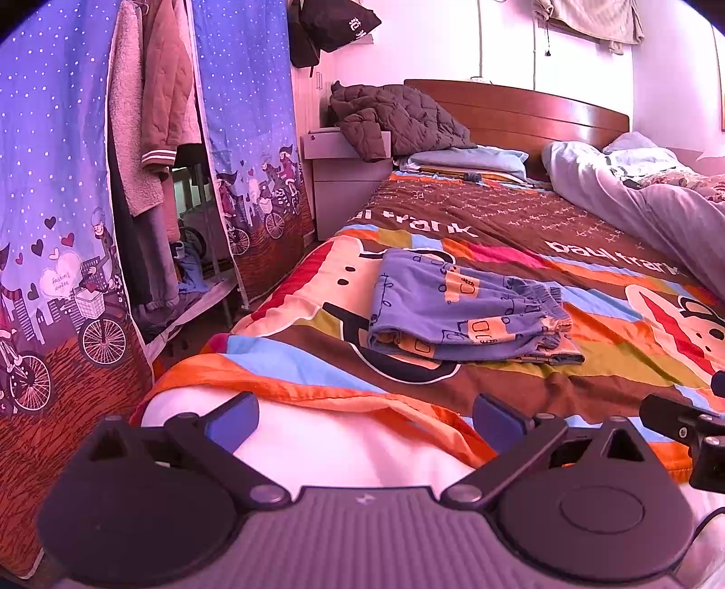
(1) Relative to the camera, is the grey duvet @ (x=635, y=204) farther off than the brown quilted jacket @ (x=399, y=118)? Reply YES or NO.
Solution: NO
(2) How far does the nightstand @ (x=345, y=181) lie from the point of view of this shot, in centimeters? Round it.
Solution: Looks like 157 centimeters.
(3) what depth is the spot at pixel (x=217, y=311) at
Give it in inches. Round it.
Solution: Around 45 inches.
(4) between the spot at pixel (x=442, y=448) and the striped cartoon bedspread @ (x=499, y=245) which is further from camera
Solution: That would be the striped cartoon bedspread @ (x=499, y=245).
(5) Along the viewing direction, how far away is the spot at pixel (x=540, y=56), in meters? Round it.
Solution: The spot at pixel (x=540, y=56) sits about 1.40 meters away.
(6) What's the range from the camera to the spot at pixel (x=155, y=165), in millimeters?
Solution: The camera is 590 millimeters from the spot at pixel (x=155, y=165).
